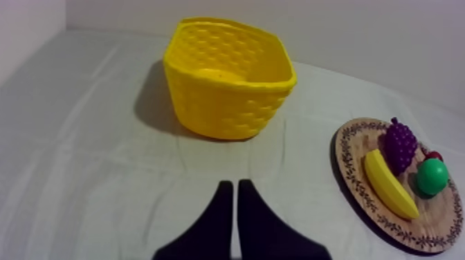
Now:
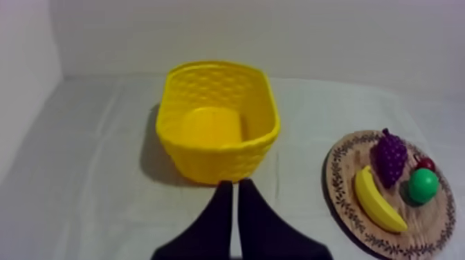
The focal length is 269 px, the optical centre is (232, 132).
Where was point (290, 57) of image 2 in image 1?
[302, 40]
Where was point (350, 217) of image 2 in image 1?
[361, 194]
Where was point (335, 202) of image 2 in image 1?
[346, 177]
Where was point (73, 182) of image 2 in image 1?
[55, 117]
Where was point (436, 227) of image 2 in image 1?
[445, 222]
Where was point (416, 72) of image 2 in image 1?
[422, 79]
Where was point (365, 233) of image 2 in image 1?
[377, 213]
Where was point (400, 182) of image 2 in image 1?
[409, 173]
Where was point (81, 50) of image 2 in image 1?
[92, 0]
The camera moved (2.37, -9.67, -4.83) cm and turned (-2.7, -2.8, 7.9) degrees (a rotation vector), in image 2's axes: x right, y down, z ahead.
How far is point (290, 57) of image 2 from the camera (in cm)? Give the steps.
Match in image 1: (302, 40)
Lens distortion: too large to triangulate
Estimated depth ≈ 68.2 cm
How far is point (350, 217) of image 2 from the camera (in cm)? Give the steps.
Match in image 1: (361, 194)
Lens distortion: too large to triangulate
Estimated depth ≈ 41.1 cm
